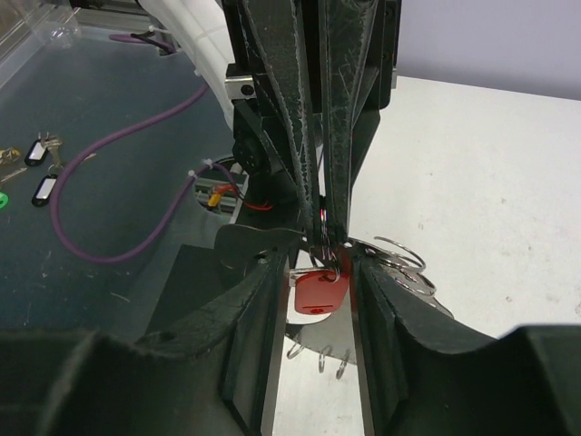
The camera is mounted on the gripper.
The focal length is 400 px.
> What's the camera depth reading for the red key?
It's about 0.149 metres away.
